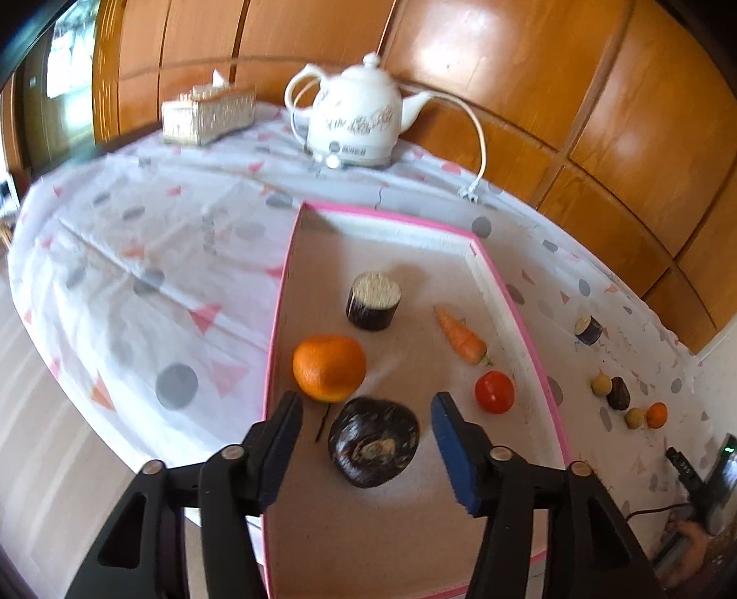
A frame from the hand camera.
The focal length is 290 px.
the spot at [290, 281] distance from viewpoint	21.1 cm
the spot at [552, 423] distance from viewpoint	15.7 cm
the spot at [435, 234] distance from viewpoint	29.2 cm
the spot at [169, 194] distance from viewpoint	27.7 cm
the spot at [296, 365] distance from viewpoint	14.3 cm
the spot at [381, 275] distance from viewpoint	20.7 cm
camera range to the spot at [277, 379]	15.7 cm
